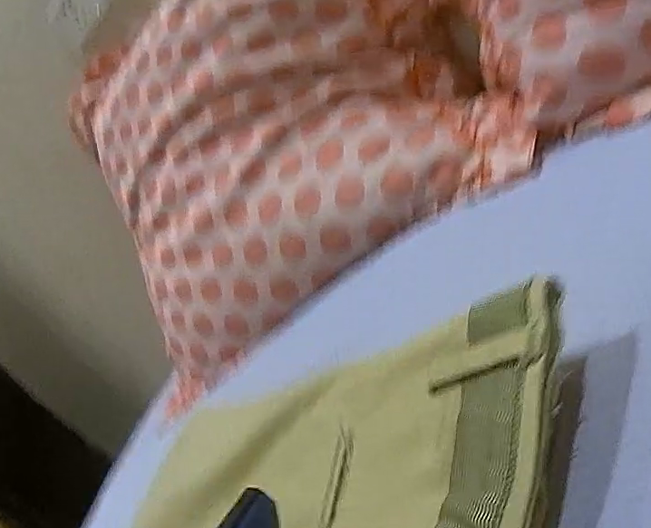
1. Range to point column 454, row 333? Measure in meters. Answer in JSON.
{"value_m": 0.213}
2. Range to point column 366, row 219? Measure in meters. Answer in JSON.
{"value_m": 0.466}
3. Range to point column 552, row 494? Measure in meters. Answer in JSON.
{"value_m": 0.157}
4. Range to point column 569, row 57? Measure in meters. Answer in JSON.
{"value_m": 0.326}
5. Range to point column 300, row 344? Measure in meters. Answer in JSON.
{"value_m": 0.462}
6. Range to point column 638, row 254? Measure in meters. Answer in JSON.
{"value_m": 0.216}
